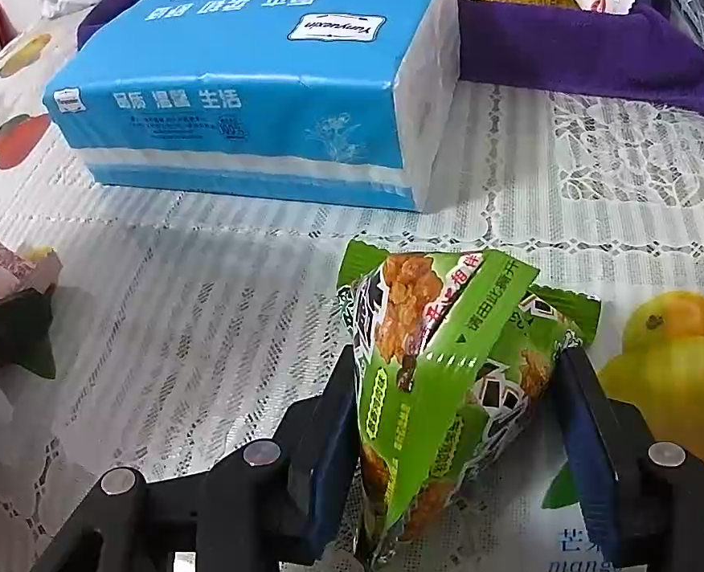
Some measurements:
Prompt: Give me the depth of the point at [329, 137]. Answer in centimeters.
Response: 13.9 cm, roughly.

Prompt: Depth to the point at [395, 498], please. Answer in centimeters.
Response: 8.4 cm or so.

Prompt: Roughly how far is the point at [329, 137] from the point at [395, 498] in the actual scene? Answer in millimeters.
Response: Best guess: 99 mm.

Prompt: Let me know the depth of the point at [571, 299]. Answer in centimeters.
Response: The depth is 11.9 cm.

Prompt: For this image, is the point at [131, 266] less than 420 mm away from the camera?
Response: Yes

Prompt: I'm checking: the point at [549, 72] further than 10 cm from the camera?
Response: Yes

